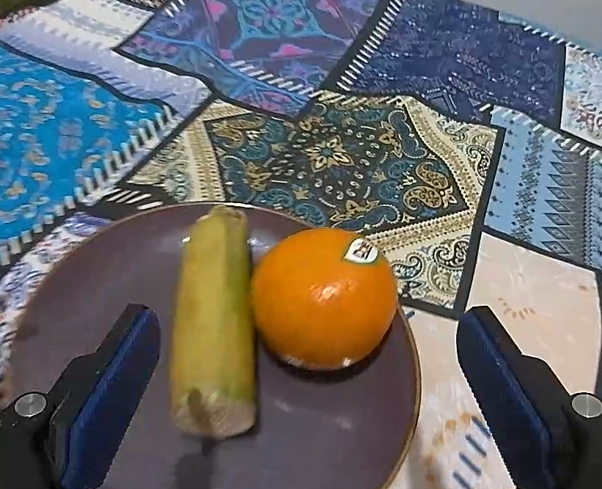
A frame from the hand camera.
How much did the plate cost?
The photo can't tell me what the plate cost.
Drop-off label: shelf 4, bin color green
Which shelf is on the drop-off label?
The label says shelf 4.
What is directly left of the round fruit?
A yellow-green, stick-shaped piece of produce
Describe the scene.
A dark plate holding an orange with a sticker and a yellow-green, stick-shaped item sits on a colorful patchwork-patterned cloth. Two dark gripper fingers show at the left and right edges.
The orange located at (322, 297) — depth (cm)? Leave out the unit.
18.7
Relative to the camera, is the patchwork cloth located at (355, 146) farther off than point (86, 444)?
Yes
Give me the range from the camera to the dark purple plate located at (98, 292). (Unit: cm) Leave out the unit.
22.3
